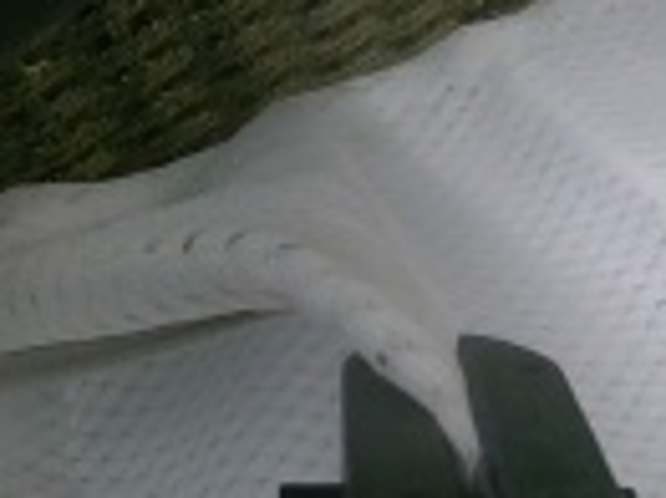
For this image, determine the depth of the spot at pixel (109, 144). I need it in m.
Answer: I'd say 0.29 m.
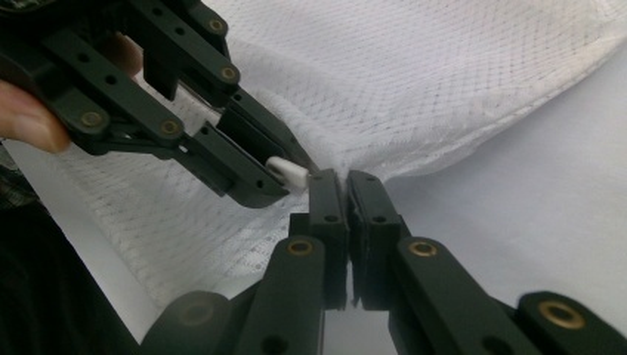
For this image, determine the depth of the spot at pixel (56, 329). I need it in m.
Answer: I'd say 0.21 m.
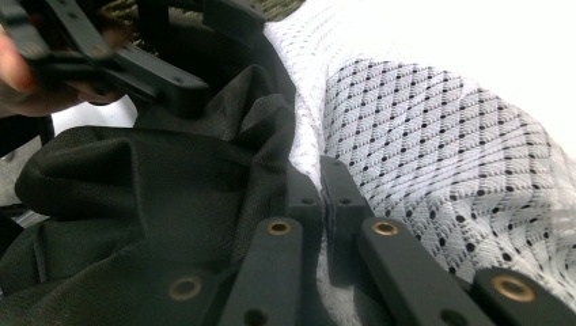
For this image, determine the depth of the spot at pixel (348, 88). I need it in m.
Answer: I'd say 0.14 m.
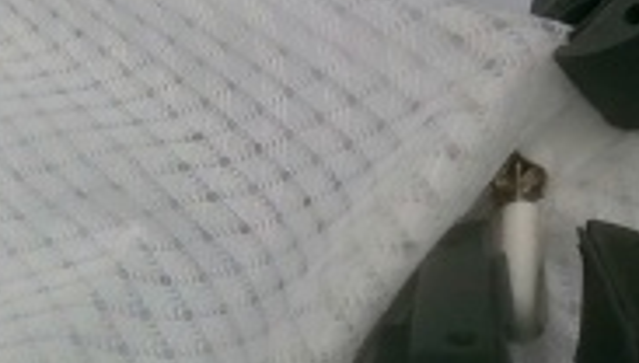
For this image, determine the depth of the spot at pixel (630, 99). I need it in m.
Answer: I'd say 0.11 m.
